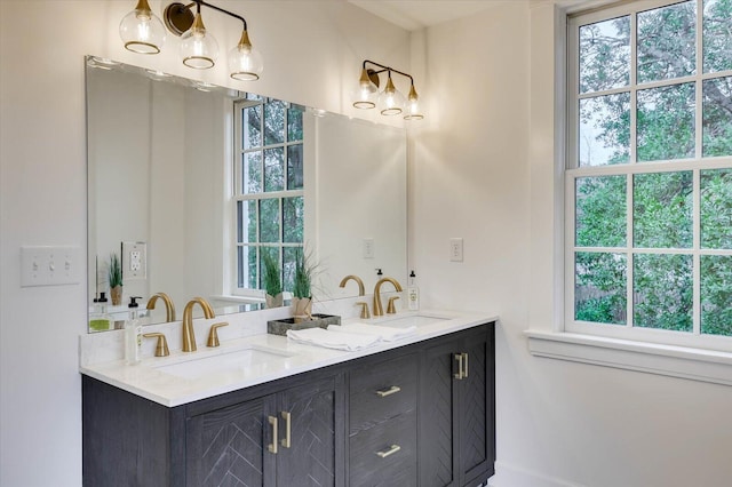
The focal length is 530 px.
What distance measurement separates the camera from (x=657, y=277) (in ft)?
7.25

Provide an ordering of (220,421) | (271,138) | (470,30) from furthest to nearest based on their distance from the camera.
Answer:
(470,30), (271,138), (220,421)

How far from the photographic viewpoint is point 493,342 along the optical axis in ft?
8.61

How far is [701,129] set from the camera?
2.10 m

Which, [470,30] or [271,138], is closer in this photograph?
[271,138]

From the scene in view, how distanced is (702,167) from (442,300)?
1.32 m

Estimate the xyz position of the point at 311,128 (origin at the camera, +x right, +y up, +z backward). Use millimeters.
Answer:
(-247, 522, -2404)

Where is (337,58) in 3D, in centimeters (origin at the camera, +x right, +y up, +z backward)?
(-13, 88, -252)

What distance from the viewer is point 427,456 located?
2188 mm

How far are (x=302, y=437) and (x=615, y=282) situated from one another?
4.99ft

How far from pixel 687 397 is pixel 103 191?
2.29 meters

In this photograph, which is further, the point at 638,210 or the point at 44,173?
the point at 638,210

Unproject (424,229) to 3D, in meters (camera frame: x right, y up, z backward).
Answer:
(0.32, 0.08, -2.89)

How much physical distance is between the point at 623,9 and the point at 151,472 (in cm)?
250

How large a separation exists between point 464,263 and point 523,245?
331mm

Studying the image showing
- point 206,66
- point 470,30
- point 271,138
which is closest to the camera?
point 206,66

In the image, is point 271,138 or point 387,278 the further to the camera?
point 387,278

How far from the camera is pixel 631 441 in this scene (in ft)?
7.33

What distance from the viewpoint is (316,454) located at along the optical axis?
1.68m

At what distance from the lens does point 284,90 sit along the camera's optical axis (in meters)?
2.27

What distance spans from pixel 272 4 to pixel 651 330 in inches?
82.4

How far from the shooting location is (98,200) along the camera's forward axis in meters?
1.69

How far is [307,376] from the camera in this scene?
1659 millimetres
